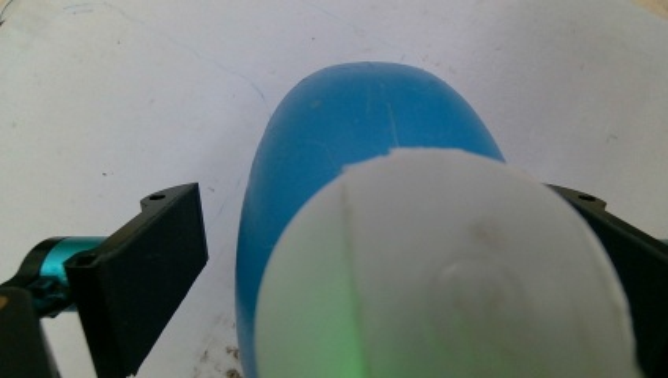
Straight-line distance, the spot at pixel <553, 82> to the spot at pixel <246, 174> (m)? about 0.219 m
Tell me how far into the scene the spot at pixel <84, 62> sits, measured from the camera. Give it in m. about 0.234 m
Which has the larger depth value, the spot at pixel <553, 82> or the spot at pixel <70, 361>? the spot at pixel <553, 82>
